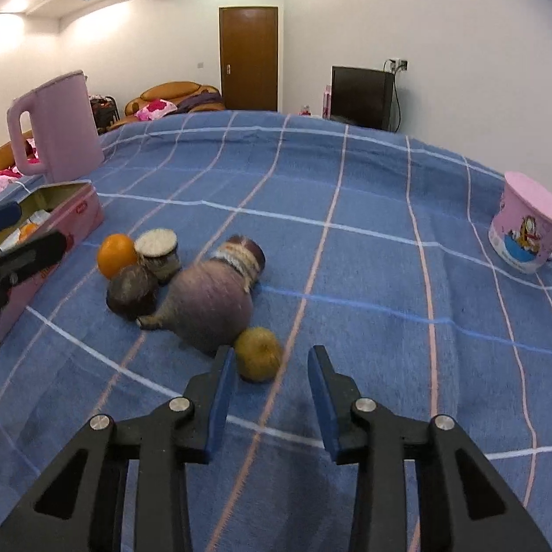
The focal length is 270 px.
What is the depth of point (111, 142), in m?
0.444
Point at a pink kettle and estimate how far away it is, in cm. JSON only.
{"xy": [67, 140], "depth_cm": 33.7}
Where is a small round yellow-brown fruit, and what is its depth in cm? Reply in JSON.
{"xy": [257, 348], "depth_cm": 12.8}
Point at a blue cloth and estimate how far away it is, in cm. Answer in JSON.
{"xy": [487, 344], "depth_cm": 14.4}
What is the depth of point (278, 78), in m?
3.375
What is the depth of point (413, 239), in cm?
22.7
